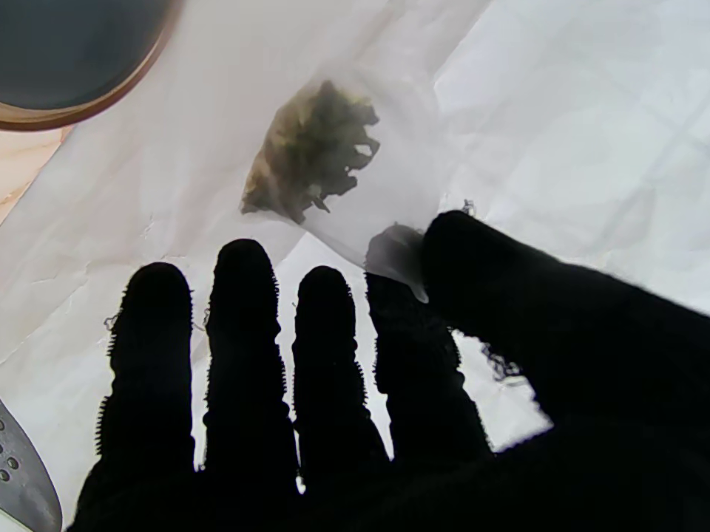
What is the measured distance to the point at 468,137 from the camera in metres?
0.328

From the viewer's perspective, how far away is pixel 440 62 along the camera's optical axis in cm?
34.3

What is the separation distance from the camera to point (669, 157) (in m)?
0.314

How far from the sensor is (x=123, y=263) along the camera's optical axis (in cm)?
32.0

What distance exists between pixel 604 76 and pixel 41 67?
0.373m

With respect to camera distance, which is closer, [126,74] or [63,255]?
[126,74]

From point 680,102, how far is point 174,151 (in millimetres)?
399

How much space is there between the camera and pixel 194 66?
1.167 feet

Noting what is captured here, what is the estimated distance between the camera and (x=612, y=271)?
306 millimetres

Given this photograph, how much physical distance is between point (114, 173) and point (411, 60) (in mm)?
273

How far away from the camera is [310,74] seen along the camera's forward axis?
348 millimetres

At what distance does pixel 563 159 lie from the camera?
0.321m

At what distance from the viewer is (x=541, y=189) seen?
1.043 feet

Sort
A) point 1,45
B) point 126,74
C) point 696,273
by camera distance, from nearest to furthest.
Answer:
point 1,45 < point 126,74 < point 696,273

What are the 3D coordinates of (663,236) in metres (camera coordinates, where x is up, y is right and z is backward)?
(0.021, 0.218, -0.306)

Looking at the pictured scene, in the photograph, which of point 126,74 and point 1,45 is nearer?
point 1,45

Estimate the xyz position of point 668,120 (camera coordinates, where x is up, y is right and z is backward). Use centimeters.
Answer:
(10.9, 23.2, -31.9)

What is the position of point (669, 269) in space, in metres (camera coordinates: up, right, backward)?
(-0.002, 0.219, -0.302)

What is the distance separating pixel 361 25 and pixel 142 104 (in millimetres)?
209

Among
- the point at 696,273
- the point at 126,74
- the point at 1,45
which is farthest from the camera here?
the point at 696,273

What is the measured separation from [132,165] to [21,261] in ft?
0.460

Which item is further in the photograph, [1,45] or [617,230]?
[617,230]

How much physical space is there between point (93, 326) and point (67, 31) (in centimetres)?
28.7
